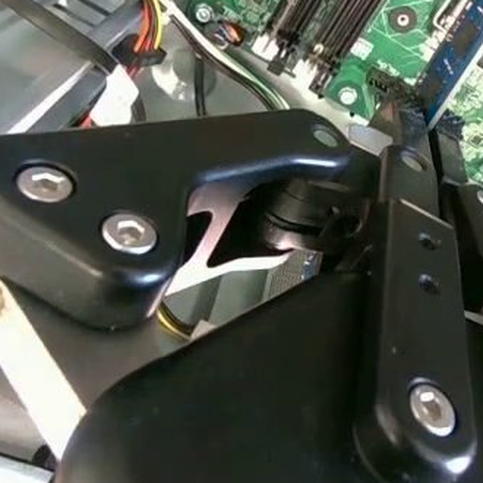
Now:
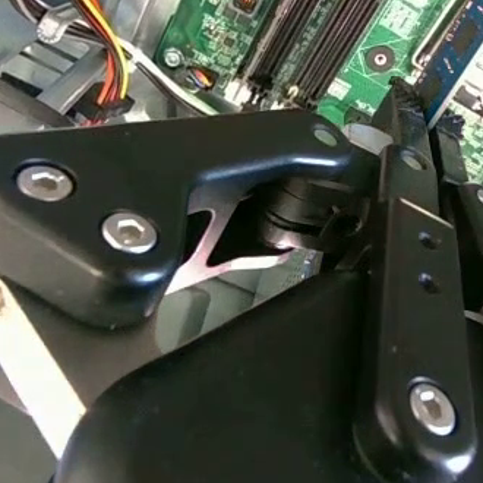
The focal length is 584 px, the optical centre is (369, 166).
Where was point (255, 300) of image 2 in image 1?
hidden
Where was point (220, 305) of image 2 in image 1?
hidden
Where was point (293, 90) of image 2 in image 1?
[318, 47]
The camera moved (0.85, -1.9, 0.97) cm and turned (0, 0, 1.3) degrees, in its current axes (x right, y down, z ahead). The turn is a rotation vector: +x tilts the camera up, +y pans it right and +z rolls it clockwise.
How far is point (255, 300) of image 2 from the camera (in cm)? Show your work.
Same point in image 1: hidden, so can't triangulate
Depth ≈ 30.8 cm
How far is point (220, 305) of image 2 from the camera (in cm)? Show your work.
Same point in image 1: hidden, so can't triangulate
Depth ≈ 30.4 cm
